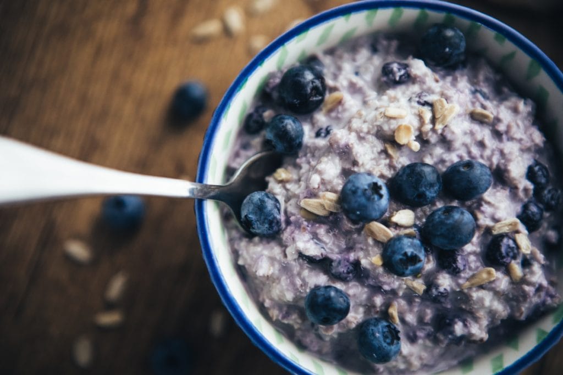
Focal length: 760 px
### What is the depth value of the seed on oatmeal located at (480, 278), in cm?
21.3 centimetres or so.

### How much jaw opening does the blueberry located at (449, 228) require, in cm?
I'd say 1.4 centimetres.

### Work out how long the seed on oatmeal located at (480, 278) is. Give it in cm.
Roughly 1.0 centimetres.

